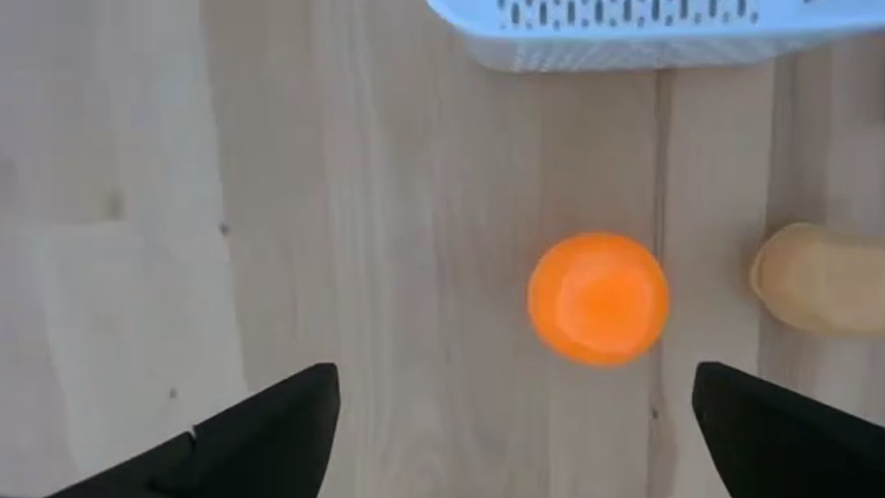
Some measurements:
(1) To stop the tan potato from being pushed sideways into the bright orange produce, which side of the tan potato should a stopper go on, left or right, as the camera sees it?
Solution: left
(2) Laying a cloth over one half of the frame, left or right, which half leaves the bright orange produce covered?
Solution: right
